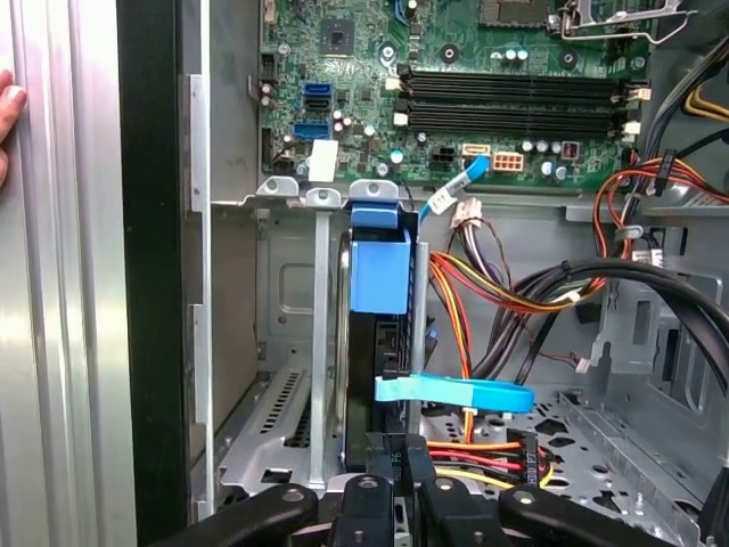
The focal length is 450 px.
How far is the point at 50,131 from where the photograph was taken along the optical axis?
0.313m

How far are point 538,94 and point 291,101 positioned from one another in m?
0.157

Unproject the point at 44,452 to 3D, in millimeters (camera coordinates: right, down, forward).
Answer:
(-251, 136, 349)

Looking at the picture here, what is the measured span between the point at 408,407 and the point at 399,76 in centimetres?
19.8

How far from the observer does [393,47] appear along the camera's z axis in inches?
11.21

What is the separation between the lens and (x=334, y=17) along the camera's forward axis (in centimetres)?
28.4

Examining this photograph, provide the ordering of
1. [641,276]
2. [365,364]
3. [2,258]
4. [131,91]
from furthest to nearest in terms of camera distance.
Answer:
1. [2,258]
2. [641,276]
3. [365,364]
4. [131,91]

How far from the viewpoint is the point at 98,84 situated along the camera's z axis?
1.012 feet

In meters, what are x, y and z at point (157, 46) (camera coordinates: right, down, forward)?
(-0.065, -0.073, 0.139)

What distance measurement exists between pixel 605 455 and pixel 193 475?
0.216m

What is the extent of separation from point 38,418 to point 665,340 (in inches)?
18.38

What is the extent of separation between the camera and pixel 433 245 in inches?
12.32

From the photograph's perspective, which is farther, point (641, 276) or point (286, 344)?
point (286, 344)

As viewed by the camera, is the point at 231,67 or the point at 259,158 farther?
the point at 259,158

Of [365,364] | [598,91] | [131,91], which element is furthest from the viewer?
[598,91]

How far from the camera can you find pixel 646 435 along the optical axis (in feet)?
0.884

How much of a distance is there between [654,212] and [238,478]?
0.860 feet

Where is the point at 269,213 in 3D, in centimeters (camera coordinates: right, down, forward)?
(-6.6, -4.6, 31.5)

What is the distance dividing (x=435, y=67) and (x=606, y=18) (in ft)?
0.353

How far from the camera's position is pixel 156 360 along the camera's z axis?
154mm

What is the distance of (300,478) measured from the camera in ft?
0.618

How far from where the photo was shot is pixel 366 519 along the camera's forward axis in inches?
3.82

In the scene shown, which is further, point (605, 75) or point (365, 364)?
point (605, 75)
